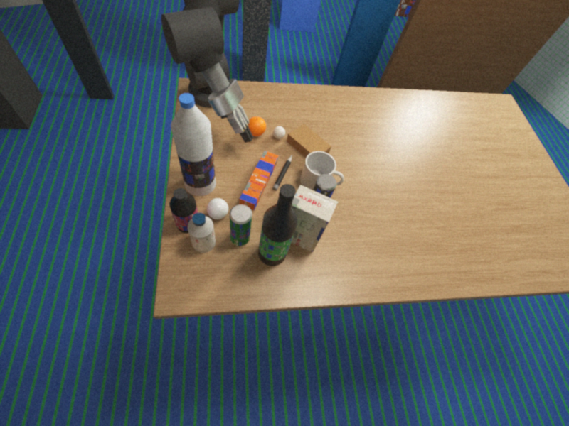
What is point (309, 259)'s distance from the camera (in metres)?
0.87

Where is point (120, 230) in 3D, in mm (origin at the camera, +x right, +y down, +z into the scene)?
(-928, 99, 1832)

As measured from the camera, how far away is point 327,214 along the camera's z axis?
2.418 ft

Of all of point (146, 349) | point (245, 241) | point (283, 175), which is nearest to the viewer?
point (245, 241)

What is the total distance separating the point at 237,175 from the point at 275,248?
0.33 m

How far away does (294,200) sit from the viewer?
2.438ft

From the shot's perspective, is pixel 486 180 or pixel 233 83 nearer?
pixel 233 83

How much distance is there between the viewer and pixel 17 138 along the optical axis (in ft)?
6.71

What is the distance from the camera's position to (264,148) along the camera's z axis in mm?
1039

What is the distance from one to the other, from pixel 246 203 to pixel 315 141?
31.7cm

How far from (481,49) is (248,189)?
1.48m

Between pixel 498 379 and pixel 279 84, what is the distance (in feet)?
6.03

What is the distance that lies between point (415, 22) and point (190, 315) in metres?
1.53

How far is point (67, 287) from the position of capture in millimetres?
1643

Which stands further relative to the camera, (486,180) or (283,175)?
(486,180)

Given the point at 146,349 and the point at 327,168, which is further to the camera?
the point at 146,349

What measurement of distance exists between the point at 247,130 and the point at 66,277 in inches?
54.58

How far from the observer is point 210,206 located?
0.85m

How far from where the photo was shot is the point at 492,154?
1.17m

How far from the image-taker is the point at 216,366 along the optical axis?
1.55m

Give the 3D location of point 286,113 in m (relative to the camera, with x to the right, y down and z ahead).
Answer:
(0.009, -0.347, 1.131)

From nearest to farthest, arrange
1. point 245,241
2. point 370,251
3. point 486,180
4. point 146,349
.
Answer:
point 245,241 < point 370,251 < point 486,180 < point 146,349

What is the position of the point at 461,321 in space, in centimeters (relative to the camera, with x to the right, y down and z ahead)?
(100.2, 61.6, 182.6)
